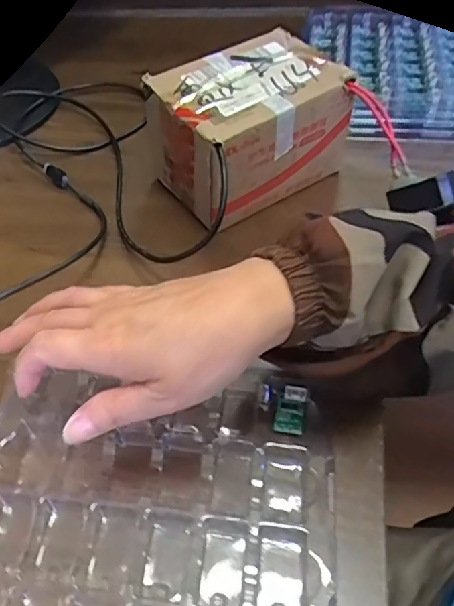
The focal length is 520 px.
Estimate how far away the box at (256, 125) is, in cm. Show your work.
Opposite edges: (151, 148), (355, 77)
Physical size ≈ 18.3 cm
Apparent size = √((355 − 151)² + (148 − 77)²) = 216 px
Distance from the camera = focal length × physical size ÷ apparent size = 520 × 18.3 ÷ 216 = 44.1 cm
